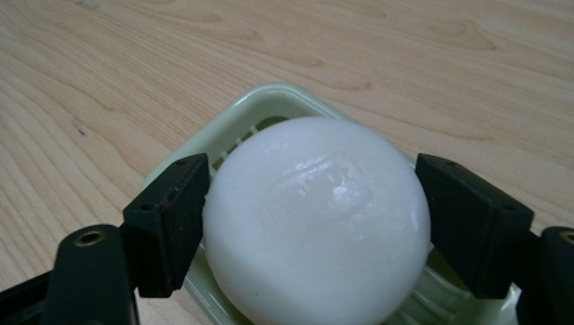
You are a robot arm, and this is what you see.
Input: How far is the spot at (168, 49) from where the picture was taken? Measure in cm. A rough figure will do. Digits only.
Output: 20
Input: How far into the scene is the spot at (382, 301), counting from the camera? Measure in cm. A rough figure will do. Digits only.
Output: 7
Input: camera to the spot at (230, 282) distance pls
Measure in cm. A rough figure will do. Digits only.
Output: 7
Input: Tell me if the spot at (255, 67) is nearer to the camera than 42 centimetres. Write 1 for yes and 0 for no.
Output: 1
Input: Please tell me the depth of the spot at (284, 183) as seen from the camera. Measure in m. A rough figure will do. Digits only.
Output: 0.07
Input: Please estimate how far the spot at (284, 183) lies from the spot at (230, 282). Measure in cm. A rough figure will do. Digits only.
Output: 3
